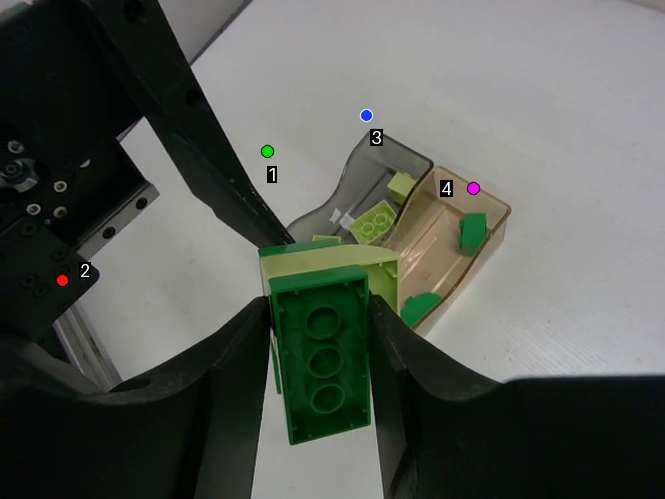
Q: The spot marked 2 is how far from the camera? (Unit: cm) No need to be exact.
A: 17 cm
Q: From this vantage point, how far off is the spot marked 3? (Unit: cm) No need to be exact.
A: 50 cm
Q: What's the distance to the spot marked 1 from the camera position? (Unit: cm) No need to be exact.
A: 53 cm
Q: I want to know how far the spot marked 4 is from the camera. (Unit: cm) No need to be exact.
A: 35 cm
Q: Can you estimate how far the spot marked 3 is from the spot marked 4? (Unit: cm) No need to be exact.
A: 20 cm
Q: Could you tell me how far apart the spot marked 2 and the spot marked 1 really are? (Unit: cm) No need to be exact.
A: 39 cm
